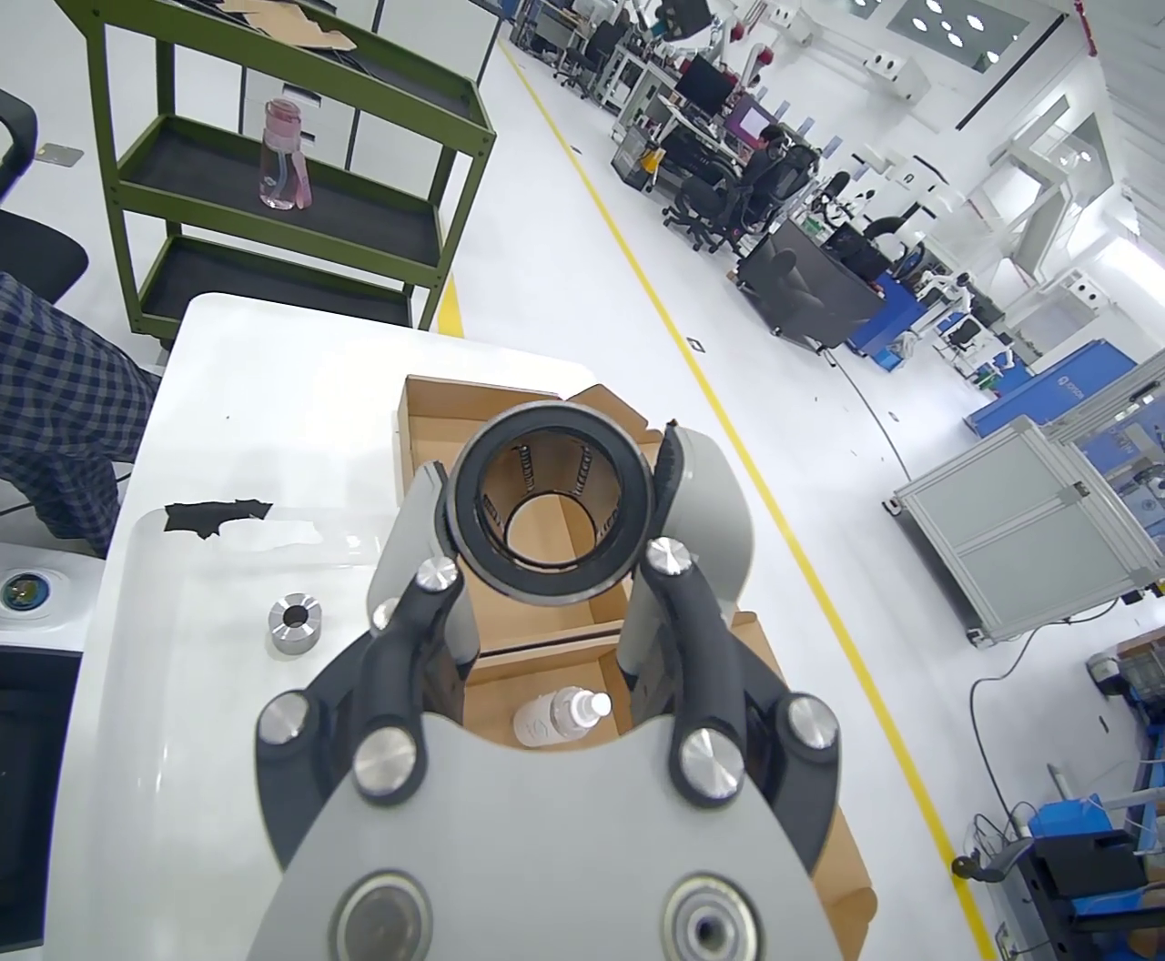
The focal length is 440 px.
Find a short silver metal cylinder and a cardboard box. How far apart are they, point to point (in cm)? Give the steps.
Short silver metal cylinder: at (297, 615), depth ≈ 34.7 cm
Cardboard box: at (439, 415), depth ≈ 57.6 cm
Offset in the image plane ≈ 19.3 cm
Depth offset = 57.6 - 34.7 = 22.9 cm
Total distance = √(offset in the image plane² + depth offset²) = √(19.3² + 22.9²) = 29.9 cm
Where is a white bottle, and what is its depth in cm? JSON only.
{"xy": [564, 715], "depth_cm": 33.6}
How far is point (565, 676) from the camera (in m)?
0.459
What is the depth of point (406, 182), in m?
1.701
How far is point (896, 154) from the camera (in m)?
2.910
